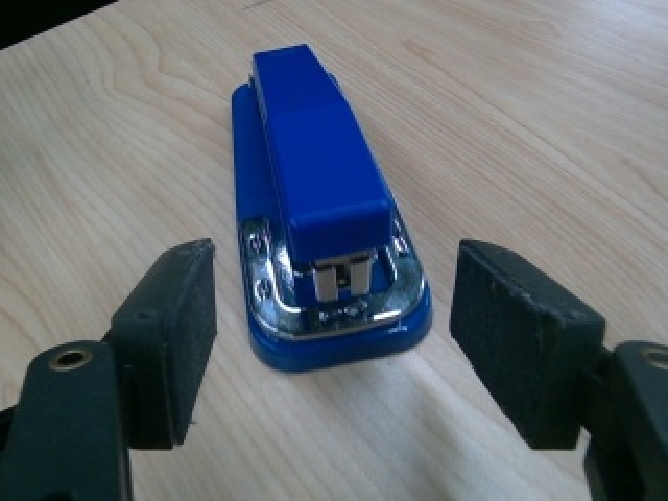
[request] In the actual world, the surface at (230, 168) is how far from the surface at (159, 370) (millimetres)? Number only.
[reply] 134
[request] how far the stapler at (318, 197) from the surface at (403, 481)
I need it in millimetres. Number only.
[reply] 79
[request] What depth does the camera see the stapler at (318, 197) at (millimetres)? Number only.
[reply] 99
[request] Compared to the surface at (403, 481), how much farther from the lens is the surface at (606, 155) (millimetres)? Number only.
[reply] 65
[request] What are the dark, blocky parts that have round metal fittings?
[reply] They are the two fingers of a gripper.
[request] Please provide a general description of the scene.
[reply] A blue stapler with a shiny metal plate on its base rests on a light surface with a wood-grain pattern. Two dark gripper fingers extend into view from the lower left and lower right, on either side of the stapler's front end.
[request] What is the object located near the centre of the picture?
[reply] A blue stapler
